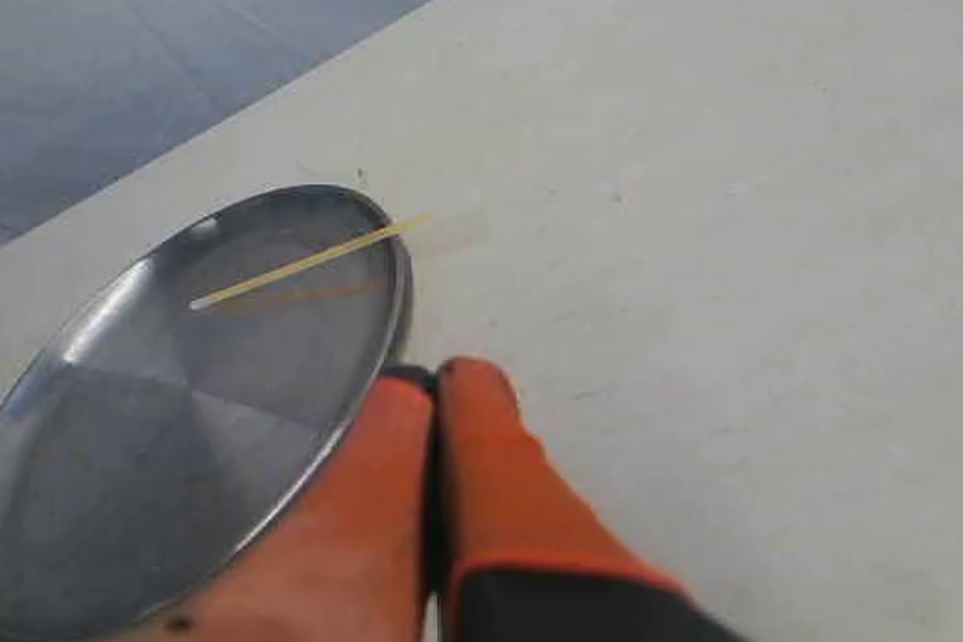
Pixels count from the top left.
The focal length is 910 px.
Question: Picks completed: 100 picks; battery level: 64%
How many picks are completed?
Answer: 100 picks have been completed.

Question: If we only count the gripper's forward direction, how far is the plate at (165, 465) from the fingertips? Give it in m. Number only.
Answer: 0.253

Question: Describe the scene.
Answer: A shiny grey metal plate sits on a pale surface, with a thin yellow stick resting across its rim. Orange and black gripper fingers reach in from the bottom, next to the plate. A blue-grey area shows in the top left corner.

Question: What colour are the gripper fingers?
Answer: The gripper fingers are mostly orange, with some black parts.

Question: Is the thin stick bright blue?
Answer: No, the thin stick is yellow, with a whitish tip.

